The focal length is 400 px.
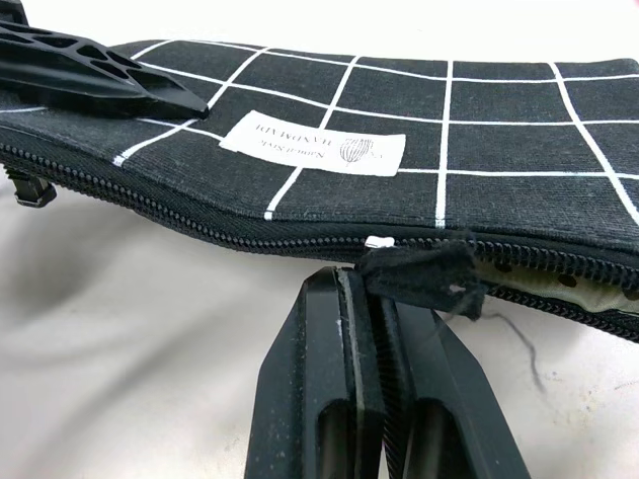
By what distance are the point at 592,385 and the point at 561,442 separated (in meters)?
0.024

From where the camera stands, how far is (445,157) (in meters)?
0.115

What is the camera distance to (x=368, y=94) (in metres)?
0.147

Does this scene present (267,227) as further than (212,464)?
No

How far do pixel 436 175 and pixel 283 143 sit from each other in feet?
0.157

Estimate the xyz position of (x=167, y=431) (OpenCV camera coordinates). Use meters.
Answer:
(-0.056, 0.070, 0.144)

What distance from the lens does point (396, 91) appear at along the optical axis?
14.8 cm

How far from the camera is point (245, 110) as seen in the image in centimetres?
13.7

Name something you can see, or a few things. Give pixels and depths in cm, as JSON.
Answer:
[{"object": "grid pouch", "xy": [401, 117], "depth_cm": 13.5}]

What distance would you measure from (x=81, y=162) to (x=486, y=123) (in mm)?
122

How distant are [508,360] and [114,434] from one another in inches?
5.84

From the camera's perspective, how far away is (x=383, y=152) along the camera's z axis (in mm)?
119

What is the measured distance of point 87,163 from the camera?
10.5 cm

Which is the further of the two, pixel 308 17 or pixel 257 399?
pixel 308 17

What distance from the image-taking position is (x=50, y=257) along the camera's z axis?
0.189 meters

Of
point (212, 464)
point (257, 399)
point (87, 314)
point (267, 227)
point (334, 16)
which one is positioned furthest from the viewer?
point (334, 16)

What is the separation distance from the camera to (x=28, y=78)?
0.127 metres

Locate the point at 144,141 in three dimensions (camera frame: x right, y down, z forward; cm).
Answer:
(-5.1, -2.8, 11.5)
